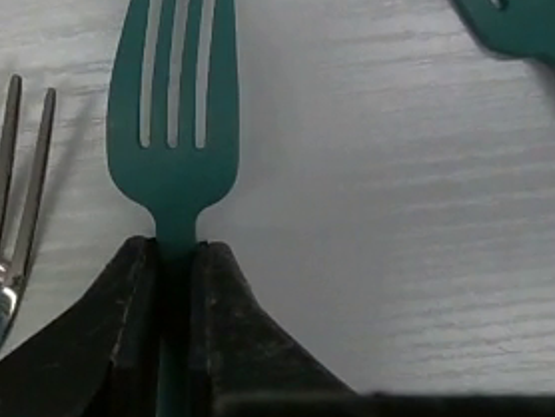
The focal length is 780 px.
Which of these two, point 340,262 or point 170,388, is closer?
point 170,388

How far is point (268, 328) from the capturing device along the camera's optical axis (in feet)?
0.327

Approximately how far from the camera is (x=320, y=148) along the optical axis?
0.154 metres

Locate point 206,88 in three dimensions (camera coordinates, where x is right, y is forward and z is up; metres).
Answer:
(-0.014, 0.149, 0.023)

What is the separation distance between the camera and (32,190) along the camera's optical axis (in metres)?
0.149

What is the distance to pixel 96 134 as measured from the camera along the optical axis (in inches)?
5.91

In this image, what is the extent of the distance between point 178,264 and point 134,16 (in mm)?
46

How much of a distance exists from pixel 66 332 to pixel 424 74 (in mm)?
89

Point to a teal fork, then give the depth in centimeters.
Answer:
[174, 136], 14.9 centimeters

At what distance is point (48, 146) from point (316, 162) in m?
0.053

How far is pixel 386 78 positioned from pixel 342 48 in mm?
10

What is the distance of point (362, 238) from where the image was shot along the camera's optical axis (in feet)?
0.514

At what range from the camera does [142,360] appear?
9.8 cm

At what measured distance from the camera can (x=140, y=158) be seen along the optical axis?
13.5cm

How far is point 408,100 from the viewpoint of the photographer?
0.503 ft

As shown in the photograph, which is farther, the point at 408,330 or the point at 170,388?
the point at 408,330

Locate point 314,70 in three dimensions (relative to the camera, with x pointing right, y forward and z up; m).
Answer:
(0.007, 0.151, 0.027)

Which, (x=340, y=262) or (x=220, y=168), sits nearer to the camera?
(x=220, y=168)
